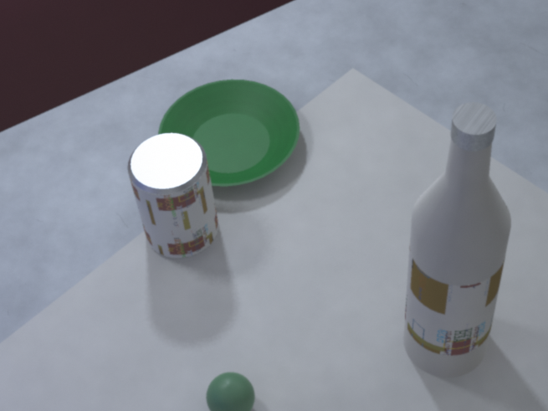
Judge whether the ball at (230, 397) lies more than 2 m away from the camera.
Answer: nope
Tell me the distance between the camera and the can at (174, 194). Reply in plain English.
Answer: 0.931 m from the camera.
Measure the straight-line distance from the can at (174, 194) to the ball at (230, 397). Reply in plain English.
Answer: About 0.190 m apart.
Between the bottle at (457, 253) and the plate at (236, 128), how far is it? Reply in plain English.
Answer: Estimated: 0.404 m.
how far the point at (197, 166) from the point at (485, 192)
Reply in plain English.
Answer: 0.299 m or so.
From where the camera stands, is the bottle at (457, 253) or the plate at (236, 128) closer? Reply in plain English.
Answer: The bottle is closest.
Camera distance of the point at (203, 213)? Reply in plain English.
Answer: Looks like 0.976 m.
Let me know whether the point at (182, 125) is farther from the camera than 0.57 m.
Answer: yep
